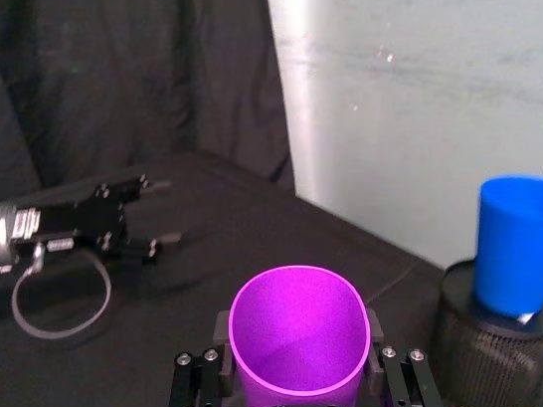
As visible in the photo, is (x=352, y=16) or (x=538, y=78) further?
(x=352, y=16)

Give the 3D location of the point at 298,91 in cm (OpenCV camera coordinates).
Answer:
(7.0, -28.8, 100.0)

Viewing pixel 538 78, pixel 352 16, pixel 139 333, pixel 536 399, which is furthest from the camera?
pixel 352 16

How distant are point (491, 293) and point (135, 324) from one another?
0.334 metres

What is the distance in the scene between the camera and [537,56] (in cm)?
54.7

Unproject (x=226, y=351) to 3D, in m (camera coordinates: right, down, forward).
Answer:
(-0.017, 0.055, 0.146)

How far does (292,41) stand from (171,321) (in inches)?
30.43

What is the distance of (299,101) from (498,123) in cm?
50.2

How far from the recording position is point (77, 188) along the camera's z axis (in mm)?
732

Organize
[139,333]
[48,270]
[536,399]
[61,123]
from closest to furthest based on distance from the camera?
[536,399], [139,333], [48,270], [61,123]

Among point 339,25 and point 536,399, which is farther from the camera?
point 339,25

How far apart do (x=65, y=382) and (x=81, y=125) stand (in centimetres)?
54.8

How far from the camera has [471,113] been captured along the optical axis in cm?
65.1

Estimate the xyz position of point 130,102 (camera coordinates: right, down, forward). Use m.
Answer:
(-0.287, -0.205, 0.791)

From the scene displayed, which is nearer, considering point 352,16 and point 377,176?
point 352,16

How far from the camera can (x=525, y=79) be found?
0.570m

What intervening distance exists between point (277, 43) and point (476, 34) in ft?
1.697

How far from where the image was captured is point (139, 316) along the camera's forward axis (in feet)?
1.387

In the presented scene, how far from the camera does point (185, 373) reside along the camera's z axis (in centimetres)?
13.5

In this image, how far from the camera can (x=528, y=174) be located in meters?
0.609

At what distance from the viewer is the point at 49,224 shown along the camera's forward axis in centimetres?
36.7

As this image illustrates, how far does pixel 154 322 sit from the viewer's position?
413 millimetres

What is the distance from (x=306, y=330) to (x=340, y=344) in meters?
0.016
